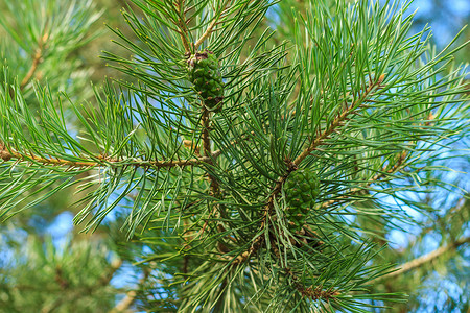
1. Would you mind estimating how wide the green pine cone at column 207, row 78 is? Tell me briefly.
Maybe 2.0 centimeters.
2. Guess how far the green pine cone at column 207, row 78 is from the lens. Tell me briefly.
Looks like 47.4 centimeters.
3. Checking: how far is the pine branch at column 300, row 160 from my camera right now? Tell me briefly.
Roughly 49.5 centimeters.
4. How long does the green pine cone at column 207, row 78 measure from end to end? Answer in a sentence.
It measures roughly 4.3 centimeters.
